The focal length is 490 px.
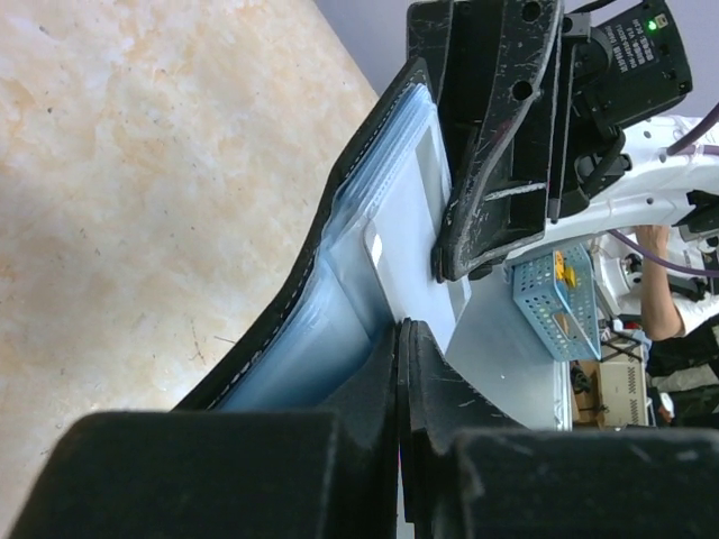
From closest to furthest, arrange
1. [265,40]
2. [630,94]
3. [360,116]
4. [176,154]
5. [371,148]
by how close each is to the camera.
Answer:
[371,148]
[630,94]
[176,154]
[265,40]
[360,116]

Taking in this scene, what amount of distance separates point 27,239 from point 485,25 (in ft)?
0.889

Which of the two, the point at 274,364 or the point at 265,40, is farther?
the point at 265,40

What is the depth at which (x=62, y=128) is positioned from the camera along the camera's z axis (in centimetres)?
32.7

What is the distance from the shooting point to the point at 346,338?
0.372ft

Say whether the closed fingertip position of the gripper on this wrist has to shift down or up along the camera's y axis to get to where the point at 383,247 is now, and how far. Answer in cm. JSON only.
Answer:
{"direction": "up", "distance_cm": 2.5}

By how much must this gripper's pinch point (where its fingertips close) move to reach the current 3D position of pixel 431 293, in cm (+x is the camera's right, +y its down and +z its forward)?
(1.0, -1.1, 1.5)

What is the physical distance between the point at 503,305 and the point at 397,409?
2.484ft

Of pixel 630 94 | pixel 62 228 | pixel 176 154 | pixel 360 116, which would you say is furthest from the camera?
pixel 360 116

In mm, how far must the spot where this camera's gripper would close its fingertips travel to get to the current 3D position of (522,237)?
85

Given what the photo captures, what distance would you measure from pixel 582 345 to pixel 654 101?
27.46 inches

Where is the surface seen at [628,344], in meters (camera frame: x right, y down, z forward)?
(1.776, 0.494, 3.034)

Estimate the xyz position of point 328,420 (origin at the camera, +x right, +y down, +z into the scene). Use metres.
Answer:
(-0.002, 0.011, 0.035)

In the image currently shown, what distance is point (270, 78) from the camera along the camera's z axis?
1.687 ft

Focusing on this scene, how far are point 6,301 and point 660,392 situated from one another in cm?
474.1

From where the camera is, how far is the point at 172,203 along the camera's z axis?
0.373 metres

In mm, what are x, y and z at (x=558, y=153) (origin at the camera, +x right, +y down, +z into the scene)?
(93, -54, 217)

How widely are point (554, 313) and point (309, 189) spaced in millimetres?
535

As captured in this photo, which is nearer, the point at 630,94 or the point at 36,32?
the point at 630,94

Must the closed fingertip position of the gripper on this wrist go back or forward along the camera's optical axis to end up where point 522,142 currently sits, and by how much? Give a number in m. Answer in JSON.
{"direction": "forward", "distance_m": 0.056}

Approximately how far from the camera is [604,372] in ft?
9.680

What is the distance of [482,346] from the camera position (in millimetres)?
695

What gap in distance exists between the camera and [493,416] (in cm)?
8.3

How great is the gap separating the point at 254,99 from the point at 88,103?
16.8 cm

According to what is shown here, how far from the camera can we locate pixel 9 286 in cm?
27.8

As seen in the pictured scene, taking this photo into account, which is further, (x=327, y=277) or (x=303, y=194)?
(x=303, y=194)

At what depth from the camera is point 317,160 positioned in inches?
21.05
